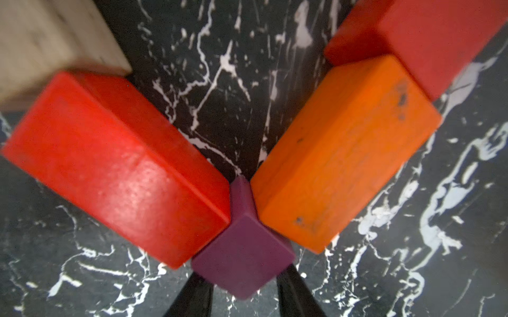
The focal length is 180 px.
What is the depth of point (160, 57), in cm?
6.9
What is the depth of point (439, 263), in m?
0.12
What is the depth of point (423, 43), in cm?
4.7
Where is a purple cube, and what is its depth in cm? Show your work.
Pixel: (244, 255)
Endpoints: (197, 273), (262, 222)
Size in pixels = sqrt((262 - 197)^2 + (273 - 222)^2) = 83 px
True size ≈ 3.1 cm
Distance from the camera = focal length * true size / size in pixels = 180 * 3.1 / 83 = 6.7 cm
